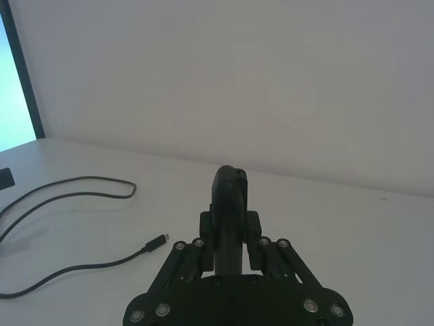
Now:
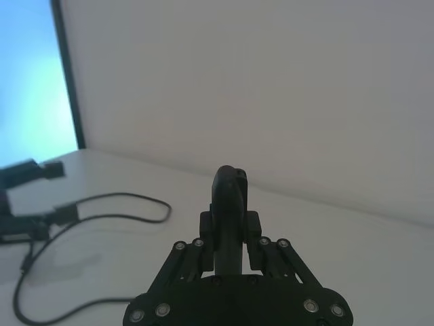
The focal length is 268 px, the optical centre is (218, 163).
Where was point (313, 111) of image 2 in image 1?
[284, 98]
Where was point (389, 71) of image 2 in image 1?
[351, 60]
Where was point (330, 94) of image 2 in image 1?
[299, 82]
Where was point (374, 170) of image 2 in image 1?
[342, 153]
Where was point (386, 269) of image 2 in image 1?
[350, 240]
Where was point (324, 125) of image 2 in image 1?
[295, 112]
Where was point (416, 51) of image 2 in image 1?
[374, 41]
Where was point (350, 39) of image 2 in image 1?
[315, 29]
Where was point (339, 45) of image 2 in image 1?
[305, 35]
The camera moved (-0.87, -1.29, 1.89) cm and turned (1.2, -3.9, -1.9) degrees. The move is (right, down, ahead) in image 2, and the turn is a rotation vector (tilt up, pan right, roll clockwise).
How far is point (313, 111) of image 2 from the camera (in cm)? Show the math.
Same point in image 1: (284, 98)
Lens distortion: small
With the camera's turn undone = (284, 98) rotated by (-1.2, 3.9, 1.9) degrees = (305, 105)
Parallax in x = 305 - 313 = -8 px, too small to triangulate
Depth ~ 50.6 cm
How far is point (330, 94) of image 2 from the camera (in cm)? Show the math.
Same point in image 1: (299, 82)
Lens distortion: small
With the camera's turn undone = (299, 82) rotated by (-1.2, 3.9, 1.9) degrees = (321, 89)
Parallax in x = 321 - 330 = -9 px, too small to triangulate
Depth ~ 48.2 cm
